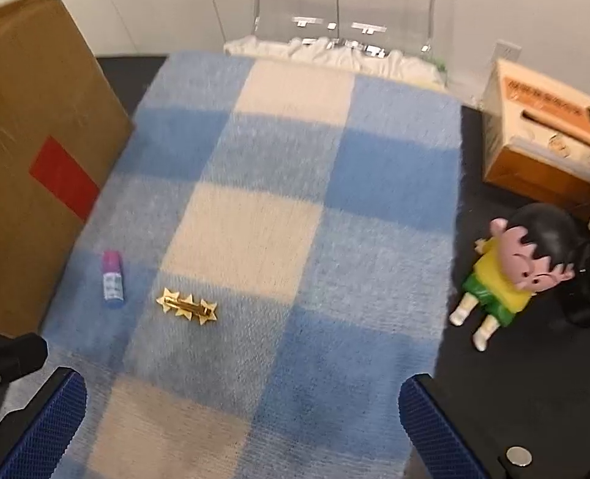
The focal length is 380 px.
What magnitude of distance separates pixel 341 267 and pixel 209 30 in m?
1.27

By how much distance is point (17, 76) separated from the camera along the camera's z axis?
0.23 m

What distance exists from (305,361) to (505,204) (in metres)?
0.26

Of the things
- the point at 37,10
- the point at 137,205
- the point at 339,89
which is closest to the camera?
the point at 37,10

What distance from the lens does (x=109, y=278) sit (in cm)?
32.8

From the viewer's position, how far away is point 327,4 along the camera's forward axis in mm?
1015

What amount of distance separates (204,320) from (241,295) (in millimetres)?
40

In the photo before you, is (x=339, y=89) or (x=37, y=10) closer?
(x=37, y=10)

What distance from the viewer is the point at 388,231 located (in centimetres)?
34.6

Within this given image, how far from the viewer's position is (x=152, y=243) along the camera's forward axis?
356 millimetres

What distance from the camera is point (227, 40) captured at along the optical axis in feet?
4.19

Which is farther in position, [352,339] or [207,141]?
[207,141]

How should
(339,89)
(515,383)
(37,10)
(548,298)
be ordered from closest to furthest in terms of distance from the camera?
(37,10) → (515,383) → (548,298) → (339,89)

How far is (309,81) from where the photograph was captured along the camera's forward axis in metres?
0.43

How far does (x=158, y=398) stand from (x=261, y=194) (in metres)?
0.22

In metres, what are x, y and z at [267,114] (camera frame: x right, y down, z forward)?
(-0.028, -0.142, 0.413)

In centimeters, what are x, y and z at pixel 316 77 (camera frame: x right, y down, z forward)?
(3.1, -19.9, 43.4)

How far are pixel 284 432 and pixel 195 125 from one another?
338 millimetres

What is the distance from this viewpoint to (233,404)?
0.29m

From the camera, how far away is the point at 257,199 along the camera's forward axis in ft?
1.21

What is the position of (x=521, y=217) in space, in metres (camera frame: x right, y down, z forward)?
(0.177, -0.020, 0.254)

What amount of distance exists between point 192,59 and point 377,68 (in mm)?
531

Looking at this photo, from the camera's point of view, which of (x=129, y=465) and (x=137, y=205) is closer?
(x=129, y=465)
